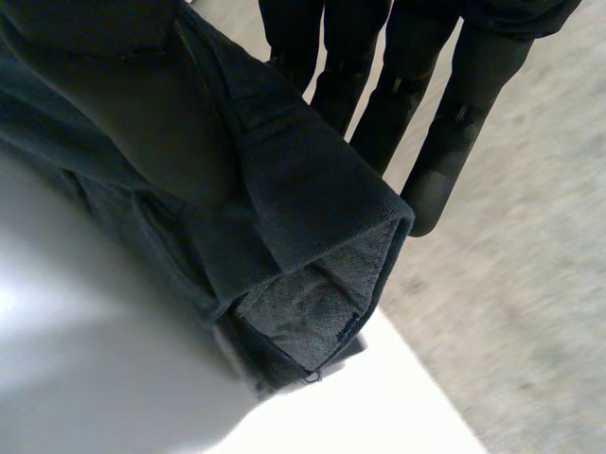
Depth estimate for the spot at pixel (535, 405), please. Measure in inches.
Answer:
21 inches.
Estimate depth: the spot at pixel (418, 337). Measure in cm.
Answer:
59 centimeters.
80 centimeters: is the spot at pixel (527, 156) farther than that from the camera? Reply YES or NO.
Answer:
NO.
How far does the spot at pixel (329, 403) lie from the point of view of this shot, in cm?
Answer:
40 centimeters.
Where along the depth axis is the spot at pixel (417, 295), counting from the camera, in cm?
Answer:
60 centimeters.
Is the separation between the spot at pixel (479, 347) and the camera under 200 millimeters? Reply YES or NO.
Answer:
NO.
